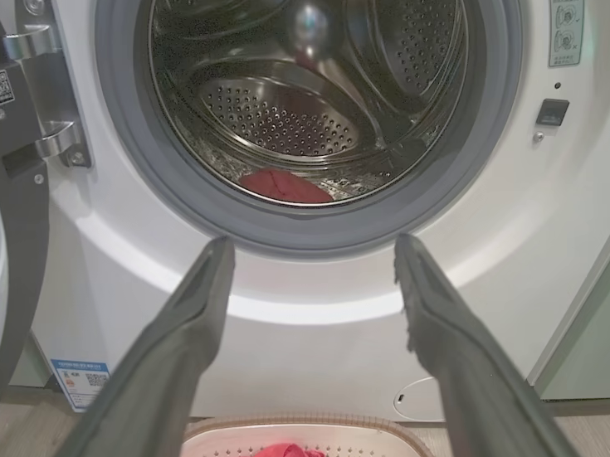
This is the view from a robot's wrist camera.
1. What's the distance to the hinge @ (46, 78) from the camera position? A rough figure will do. Say it as you would aloud.
Thirty-two centimetres
2. Is distance camera to pixel (61, 289) smaller than 90 centimetres? Write 1 for yes and 0 for no.
1
3. How far away does pixel (553, 203) sit from the point where this was shot? A rough figure will do. Say it as you would aloud.
Thirty-six centimetres
4. Say which is more distant from the camera: pixel (464, 340) or pixel (12, 46).
Pixel (12, 46)
5. Distance of pixel (212, 425) from the lens? A rough figure will do. Say it as you would aloud.
Forty-six centimetres
6. How far is pixel (294, 444) from me, looking through this camera? A rough figure will do. Say it as you would aloud.
Forty-eight centimetres
7. How far does pixel (8, 119) lie from the point of view of this shot? A rough figure will do. Say it as you would aloud.
Twenty-eight centimetres
